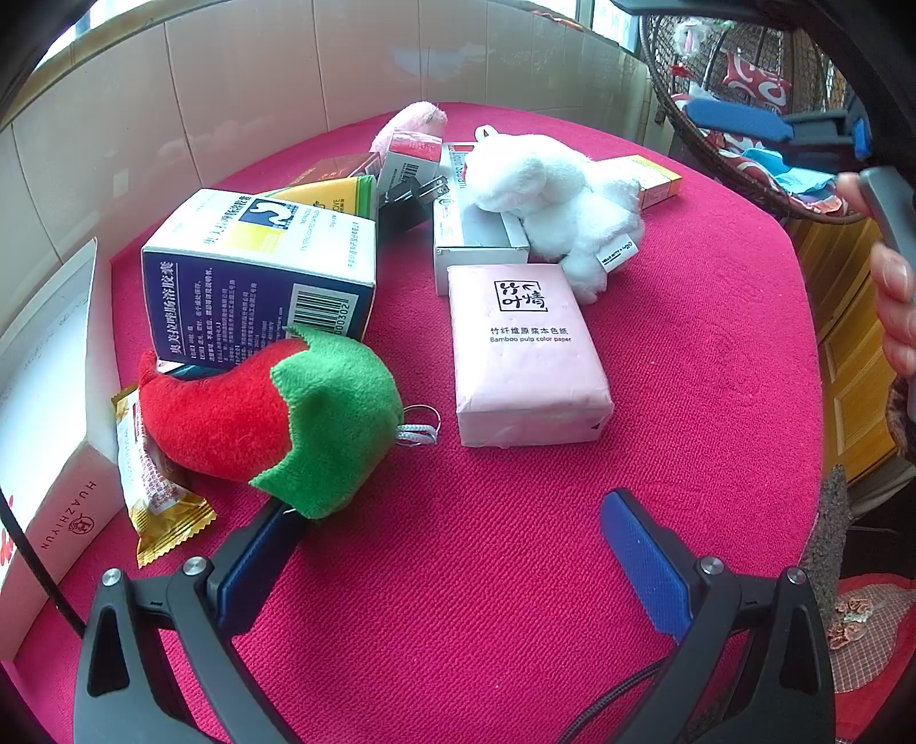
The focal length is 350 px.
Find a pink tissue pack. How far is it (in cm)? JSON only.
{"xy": [529, 375], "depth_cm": 11.5}
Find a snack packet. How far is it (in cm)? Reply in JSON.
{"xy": [164, 510], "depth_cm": 8.9}
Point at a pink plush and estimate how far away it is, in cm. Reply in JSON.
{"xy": [421, 117], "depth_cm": 22.3}
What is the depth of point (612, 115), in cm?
108.8
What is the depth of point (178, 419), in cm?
8.6
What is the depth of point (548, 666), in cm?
8.5
